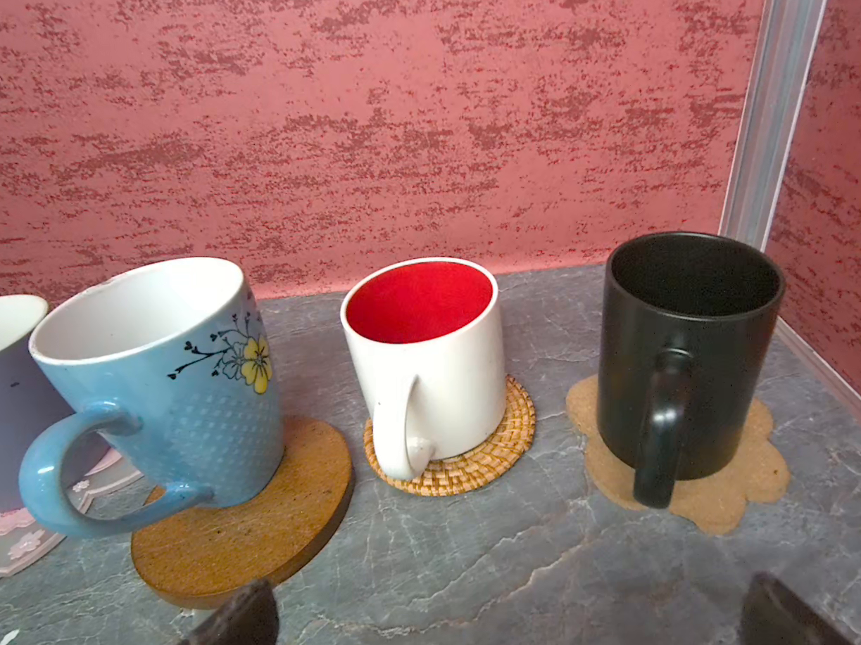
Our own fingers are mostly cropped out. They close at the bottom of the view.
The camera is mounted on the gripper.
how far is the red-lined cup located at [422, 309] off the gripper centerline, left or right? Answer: That's 2.0 inches left.
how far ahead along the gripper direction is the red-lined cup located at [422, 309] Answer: 8.2 inches in the pointing direction.
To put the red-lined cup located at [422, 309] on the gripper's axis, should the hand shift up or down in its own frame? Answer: It's down.
